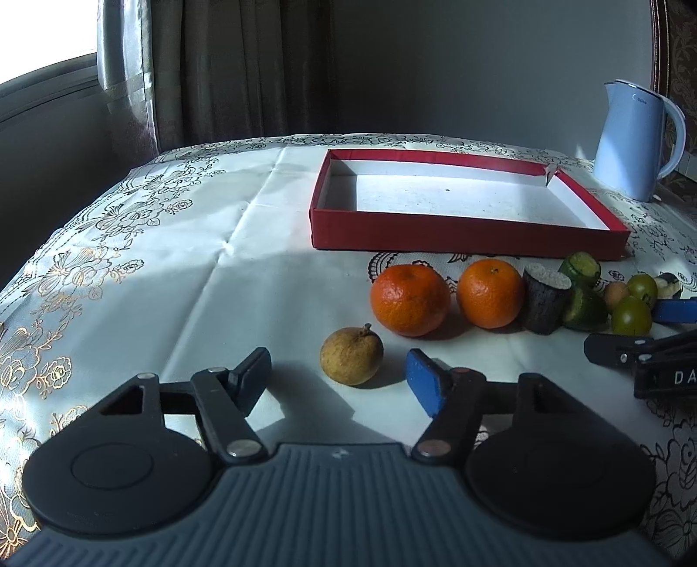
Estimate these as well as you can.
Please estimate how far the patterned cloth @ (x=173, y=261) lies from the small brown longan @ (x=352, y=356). 18.3 centimeters
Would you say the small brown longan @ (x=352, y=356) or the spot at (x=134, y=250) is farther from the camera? the spot at (x=134, y=250)
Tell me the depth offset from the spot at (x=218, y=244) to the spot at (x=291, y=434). -13.2 centimeters
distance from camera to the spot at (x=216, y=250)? 25.8 centimeters
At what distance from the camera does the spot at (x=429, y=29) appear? 92.7 centimeters
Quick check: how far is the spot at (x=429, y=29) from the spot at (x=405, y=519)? 135.2 centimeters
